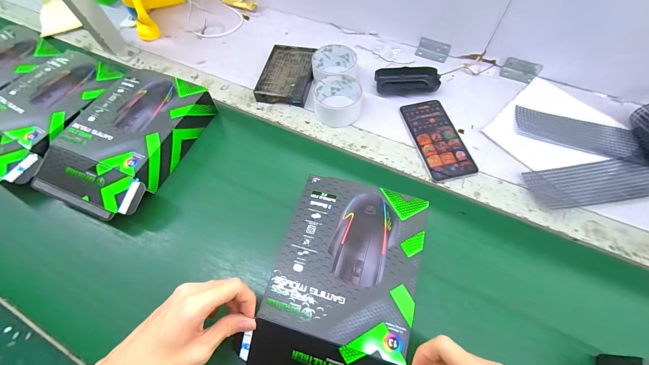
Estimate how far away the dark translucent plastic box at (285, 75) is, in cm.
53.8
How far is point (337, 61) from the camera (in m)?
0.507
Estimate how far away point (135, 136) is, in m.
0.421
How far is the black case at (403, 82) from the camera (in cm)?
51.3
